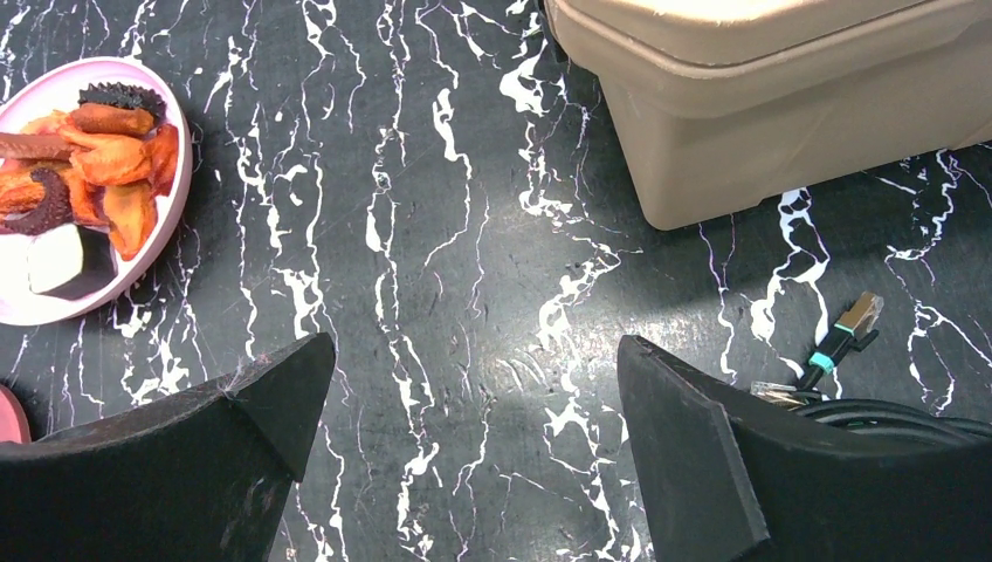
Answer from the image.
If this photo were printed mirror-reversed across a two-page spread, which page would the large tan toolbox at (773, 94) be on, left or right?
[A] left [B] right
Answer: A
If every pixel's x were replaced by width minus x, which side would the large tan toolbox at (773, 94) land on, right or left?
[A] right [B] left
Answer: B
If this photo were rotated a quarter turn anticlockwise, which part would the pink plate at (29, 309) end up in, top or bottom?
[A] top [B] bottom
Answer: B
